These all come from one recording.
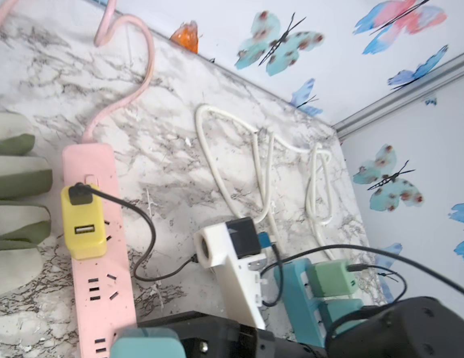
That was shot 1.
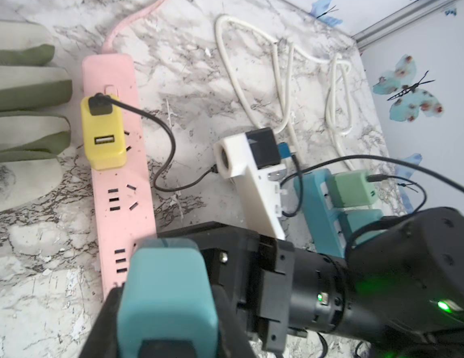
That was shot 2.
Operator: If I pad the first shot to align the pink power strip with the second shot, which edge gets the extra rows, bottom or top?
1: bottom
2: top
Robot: 1
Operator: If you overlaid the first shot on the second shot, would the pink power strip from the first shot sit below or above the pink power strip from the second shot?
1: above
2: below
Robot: 2
